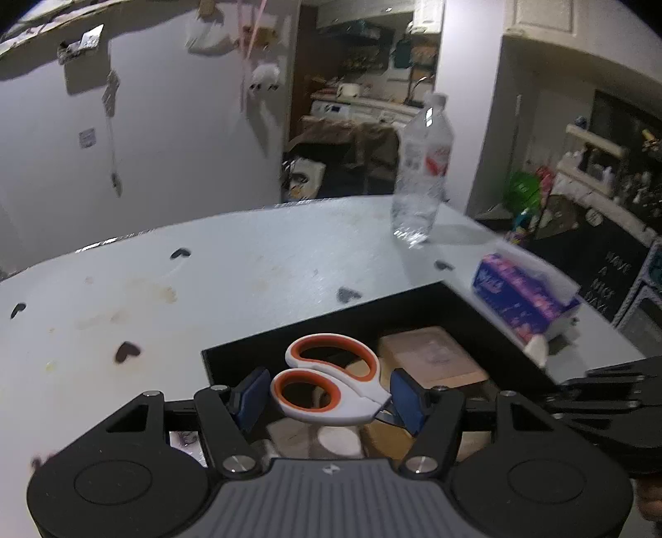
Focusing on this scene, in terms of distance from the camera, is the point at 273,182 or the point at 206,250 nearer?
the point at 206,250

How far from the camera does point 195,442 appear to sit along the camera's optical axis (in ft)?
0.614

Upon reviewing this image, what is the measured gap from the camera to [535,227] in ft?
4.299

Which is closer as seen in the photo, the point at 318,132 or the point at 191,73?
the point at 191,73

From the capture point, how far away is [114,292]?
297 millimetres

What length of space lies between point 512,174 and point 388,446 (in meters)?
1.930

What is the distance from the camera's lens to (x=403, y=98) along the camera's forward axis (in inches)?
86.15

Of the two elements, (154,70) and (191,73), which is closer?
(154,70)

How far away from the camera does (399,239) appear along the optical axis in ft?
1.482

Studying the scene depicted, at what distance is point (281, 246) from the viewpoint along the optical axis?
1.321 ft

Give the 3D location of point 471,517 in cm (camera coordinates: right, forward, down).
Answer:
(2.6, 4.2, 3.9)

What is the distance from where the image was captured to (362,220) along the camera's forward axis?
48.8cm

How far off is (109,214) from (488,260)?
104.3 cm

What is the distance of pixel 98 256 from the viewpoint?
351 millimetres

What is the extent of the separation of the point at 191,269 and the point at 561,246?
1.559 m

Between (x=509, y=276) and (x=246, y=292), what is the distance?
0.953 ft

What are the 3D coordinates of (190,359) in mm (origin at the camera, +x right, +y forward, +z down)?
(-121, 244, 49)
